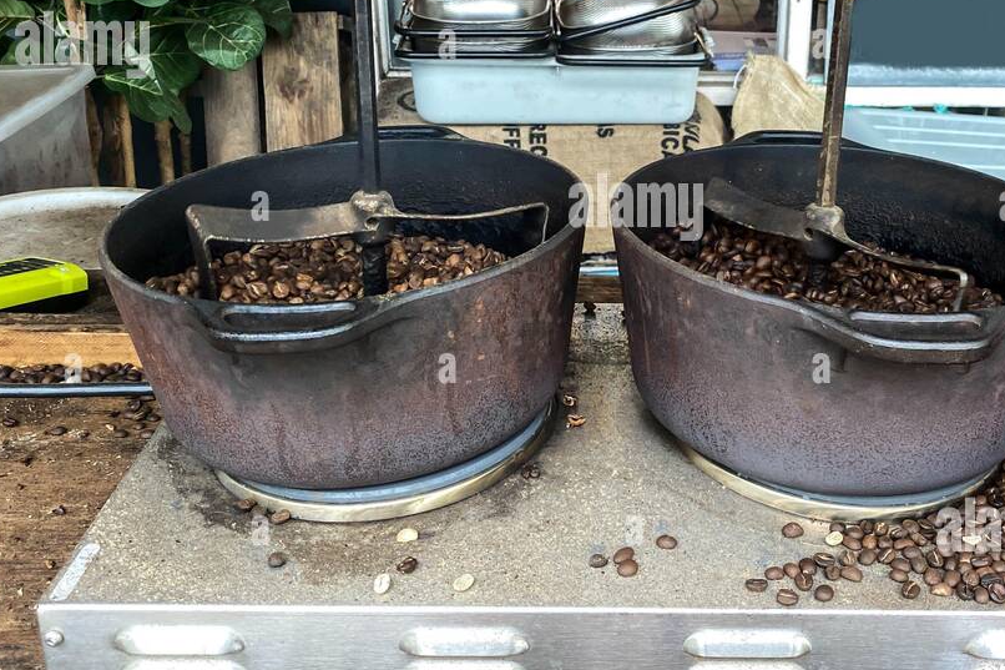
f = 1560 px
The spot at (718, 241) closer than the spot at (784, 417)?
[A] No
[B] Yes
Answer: [A]
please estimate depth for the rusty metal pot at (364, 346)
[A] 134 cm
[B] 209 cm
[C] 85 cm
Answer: [C]
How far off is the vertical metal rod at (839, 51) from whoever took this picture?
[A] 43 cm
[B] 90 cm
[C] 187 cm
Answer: [B]
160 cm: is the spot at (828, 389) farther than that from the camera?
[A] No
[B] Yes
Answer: [A]
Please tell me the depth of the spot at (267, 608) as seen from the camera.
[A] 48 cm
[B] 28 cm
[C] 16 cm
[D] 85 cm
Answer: [D]
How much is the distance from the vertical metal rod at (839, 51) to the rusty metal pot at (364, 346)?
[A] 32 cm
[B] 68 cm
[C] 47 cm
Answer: [A]
